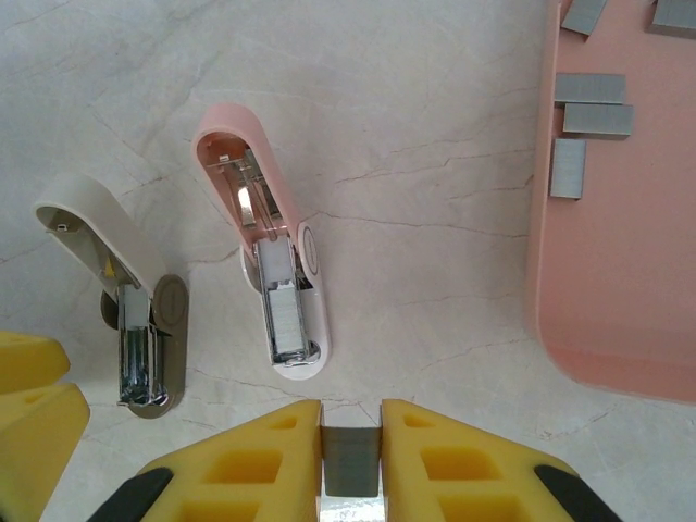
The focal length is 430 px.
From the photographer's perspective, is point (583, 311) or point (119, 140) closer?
point (583, 311)

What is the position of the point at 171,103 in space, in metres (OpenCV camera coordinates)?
(-0.086, -0.079, 0.212)

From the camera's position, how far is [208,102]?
0.209m

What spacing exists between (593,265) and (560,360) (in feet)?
0.136

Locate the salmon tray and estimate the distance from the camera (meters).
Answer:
(620, 282), 0.172 meters

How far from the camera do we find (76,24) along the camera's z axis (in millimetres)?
225

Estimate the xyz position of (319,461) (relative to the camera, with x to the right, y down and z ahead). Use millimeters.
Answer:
(-5, 39, 84)

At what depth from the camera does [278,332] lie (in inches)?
6.87

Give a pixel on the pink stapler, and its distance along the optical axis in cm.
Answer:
[276, 272], 17.5 cm

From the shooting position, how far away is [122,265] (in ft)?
0.575

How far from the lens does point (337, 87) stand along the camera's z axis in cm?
19.9

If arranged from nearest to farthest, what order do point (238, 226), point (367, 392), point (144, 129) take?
point (238, 226), point (367, 392), point (144, 129)

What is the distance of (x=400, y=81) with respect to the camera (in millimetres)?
194

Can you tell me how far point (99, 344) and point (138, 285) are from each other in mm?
52

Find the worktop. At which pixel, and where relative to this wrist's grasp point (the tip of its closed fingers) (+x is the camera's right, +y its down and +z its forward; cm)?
(435, 109), offset (4.0, -10.4, 9.8)

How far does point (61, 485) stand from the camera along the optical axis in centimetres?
20.7

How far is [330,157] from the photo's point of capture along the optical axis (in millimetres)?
197

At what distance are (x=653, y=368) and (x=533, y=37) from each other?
0.482 ft

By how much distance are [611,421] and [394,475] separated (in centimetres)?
14.5

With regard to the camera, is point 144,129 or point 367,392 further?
point 144,129
